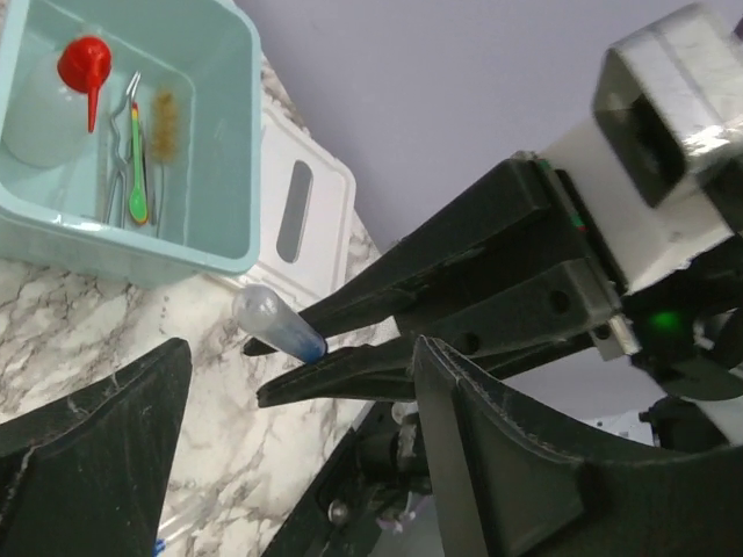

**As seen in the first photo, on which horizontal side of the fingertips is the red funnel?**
left

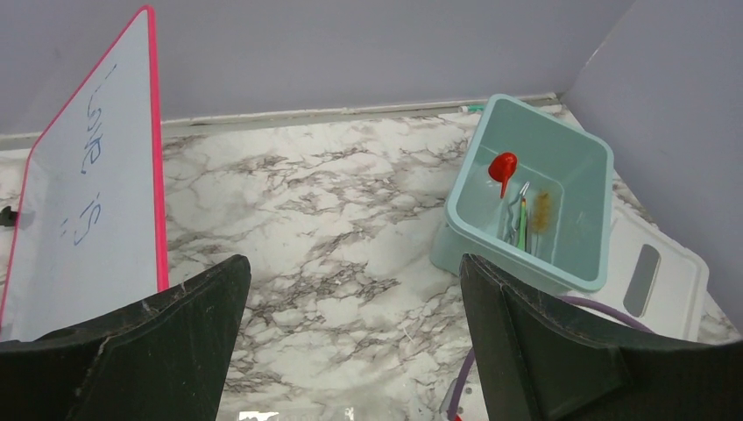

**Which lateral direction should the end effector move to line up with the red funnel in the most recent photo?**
right

